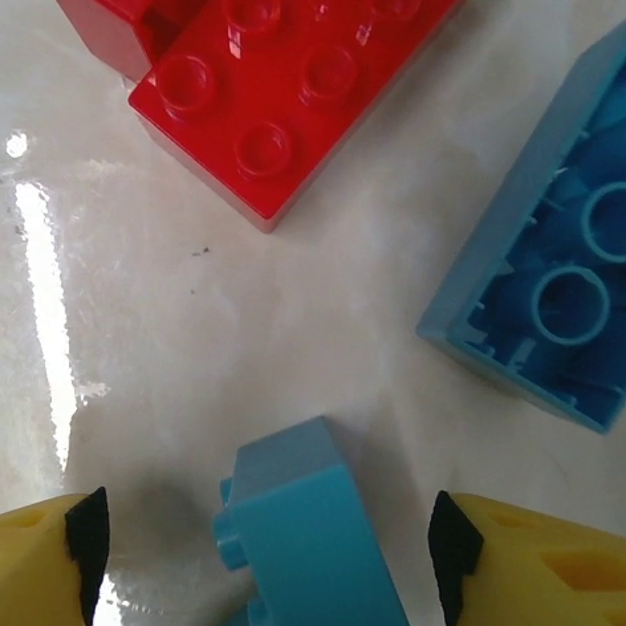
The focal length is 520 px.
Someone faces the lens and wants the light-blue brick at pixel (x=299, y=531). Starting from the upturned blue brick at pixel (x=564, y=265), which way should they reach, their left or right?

right

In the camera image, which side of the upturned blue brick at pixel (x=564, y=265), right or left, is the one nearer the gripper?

left

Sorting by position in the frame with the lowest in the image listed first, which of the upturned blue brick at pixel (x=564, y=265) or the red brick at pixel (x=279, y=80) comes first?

the upturned blue brick

